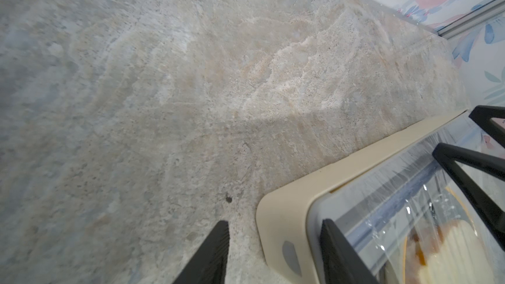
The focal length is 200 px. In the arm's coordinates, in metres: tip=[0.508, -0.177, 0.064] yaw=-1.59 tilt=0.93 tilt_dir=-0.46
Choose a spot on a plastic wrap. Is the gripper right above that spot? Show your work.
Plastic wrap: at (402, 180)
Spot straight below the gripper: (239, 216)
Gap right in the picture ≈ 0.103 m
Gap up in the picture ≈ 0.022 m
Picture right, in the arm's axes = (cos(yaw), sin(yaw)) = (cos(-1.59), sin(-1.59)) = (-0.019, -1.000)
Picture up, in the arm's axes = (-sin(yaw), cos(yaw)) = (1.000, -0.019)
Move = gap right · picture right + gap up · picture up = 0.103 · (-0.019, -1.000) + 0.022 · (1.000, -0.019) = (0.020, -0.103) m
New position = tip + move = (0.508, -0.177) + (0.020, -0.103) = (0.528, -0.280) m
Length of the move = √(0.020² + (-0.103)²) = 0.105 m
Lined up (within 0.02 m)? 0.105 ≥ 0.02, so no
